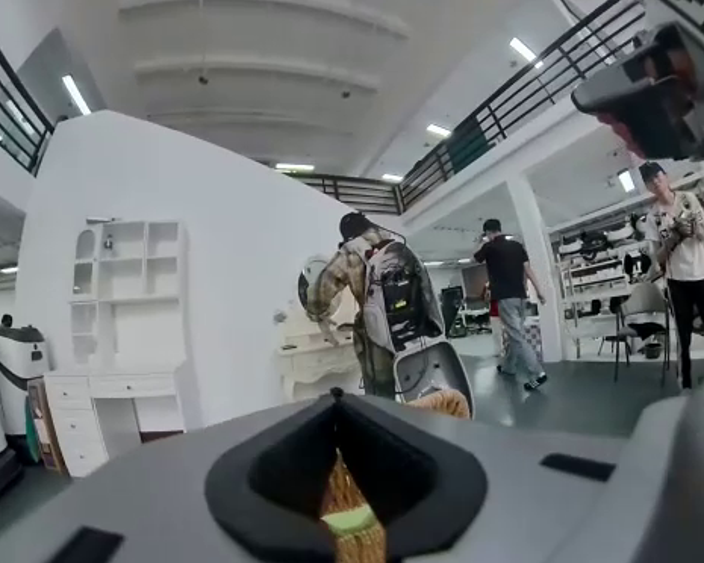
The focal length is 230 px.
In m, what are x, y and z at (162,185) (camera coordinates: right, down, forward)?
(-1.849, -0.956, 1.714)

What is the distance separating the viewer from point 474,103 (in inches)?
186.47

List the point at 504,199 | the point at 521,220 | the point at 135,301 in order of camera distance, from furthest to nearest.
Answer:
the point at 504,199
the point at 521,220
the point at 135,301

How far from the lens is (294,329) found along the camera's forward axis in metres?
1.943

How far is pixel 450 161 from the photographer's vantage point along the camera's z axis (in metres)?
3.485

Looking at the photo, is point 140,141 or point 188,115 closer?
point 140,141

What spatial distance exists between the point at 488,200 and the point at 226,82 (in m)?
5.776

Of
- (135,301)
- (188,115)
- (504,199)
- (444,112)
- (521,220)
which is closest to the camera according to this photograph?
(135,301)

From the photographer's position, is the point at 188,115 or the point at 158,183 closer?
the point at 158,183

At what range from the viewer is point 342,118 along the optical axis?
5.264 m

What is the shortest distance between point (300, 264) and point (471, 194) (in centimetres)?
274.0

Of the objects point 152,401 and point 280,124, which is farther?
point 280,124

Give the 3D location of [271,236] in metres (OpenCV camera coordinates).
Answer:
(-0.770, -0.433, 2.090)

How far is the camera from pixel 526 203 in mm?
2357

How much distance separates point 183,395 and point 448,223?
4.627m

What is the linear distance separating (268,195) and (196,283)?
1.115m

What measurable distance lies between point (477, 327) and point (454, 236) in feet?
10.679

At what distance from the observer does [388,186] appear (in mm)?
4646

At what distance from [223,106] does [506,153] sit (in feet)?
19.442

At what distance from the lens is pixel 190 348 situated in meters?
1.639

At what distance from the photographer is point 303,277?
215.1cm

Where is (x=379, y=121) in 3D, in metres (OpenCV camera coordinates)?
(0.706, -3.768, 4.742)

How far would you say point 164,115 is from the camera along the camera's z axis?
3744 millimetres
